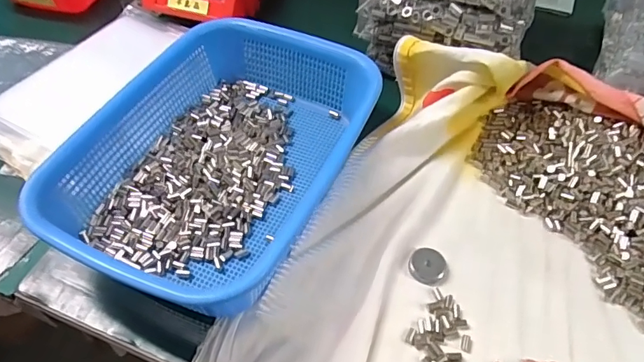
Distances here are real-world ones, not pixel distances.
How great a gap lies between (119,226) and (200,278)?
8.8 cm

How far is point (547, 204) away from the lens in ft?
1.431

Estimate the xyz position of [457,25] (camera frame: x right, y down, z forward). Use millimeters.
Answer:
(129, -147, 457)

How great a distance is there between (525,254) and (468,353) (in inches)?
4.23

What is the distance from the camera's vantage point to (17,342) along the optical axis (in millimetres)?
1033

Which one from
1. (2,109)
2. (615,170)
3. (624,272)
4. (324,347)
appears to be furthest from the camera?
(2,109)

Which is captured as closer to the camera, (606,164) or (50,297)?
(50,297)

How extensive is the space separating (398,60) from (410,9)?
50 millimetres

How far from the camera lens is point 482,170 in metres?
0.464

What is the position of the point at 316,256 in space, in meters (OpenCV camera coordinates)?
(-0.005, 0.062, 0.395)

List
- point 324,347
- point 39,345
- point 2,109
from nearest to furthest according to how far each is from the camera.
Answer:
1. point 324,347
2. point 2,109
3. point 39,345

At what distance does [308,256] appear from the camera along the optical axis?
394 mm

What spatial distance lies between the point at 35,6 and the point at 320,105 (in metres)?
0.430

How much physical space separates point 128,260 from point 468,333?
275 mm

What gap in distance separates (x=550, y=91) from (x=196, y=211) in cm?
37.3

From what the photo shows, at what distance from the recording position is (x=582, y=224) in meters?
0.423

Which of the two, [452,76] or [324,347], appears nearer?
[324,347]

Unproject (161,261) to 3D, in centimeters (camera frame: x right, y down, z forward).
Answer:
(-13.1, 6.5, 38.9)

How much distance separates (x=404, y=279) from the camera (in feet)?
1.287

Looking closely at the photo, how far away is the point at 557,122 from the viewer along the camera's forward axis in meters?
0.482

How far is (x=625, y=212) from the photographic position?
1.367 feet

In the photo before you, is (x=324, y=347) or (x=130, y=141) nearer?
(x=324, y=347)

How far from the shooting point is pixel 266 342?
14.11 inches
